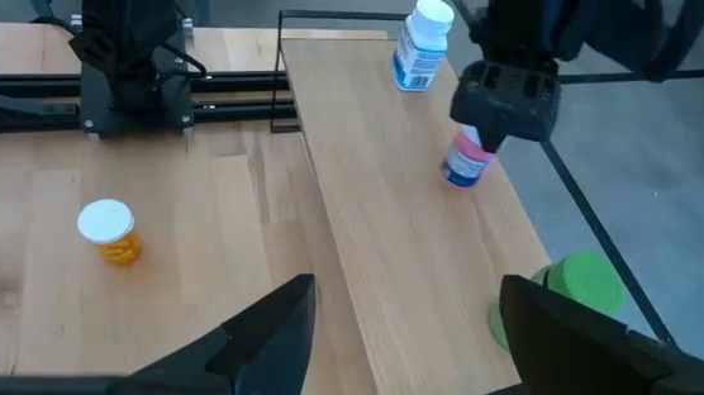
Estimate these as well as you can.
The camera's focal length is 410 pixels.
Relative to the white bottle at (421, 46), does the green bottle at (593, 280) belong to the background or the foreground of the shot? The foreground.
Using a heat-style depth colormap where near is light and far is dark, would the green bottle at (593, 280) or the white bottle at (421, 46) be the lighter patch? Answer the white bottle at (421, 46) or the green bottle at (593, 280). The green bottle.
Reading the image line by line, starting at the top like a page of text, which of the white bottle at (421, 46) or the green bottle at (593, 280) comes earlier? The white bottle.
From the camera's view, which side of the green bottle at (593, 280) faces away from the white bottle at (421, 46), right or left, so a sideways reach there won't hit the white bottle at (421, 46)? Right.
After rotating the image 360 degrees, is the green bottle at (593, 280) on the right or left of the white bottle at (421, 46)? Right.
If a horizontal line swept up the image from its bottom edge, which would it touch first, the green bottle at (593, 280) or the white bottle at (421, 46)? The green bottle.
